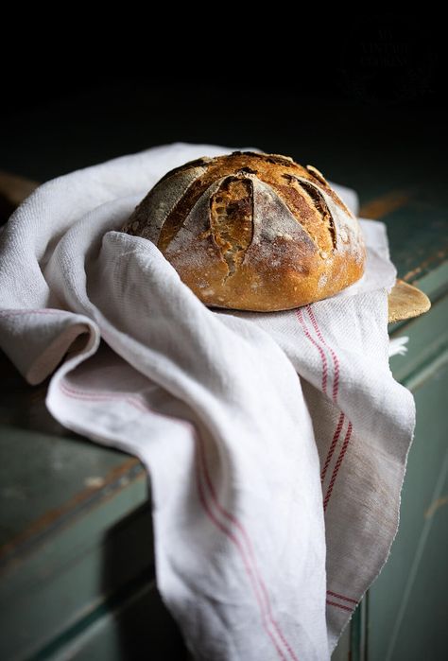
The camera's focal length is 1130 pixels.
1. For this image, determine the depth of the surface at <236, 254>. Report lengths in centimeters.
97.7 centimetres
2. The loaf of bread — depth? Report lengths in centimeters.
98.4 centimetres
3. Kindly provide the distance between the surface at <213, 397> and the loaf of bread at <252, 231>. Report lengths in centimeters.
17.8 centimetres
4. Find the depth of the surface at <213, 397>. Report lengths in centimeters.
87.7 centimetres
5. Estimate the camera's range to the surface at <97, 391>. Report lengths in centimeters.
91.1 centimetres
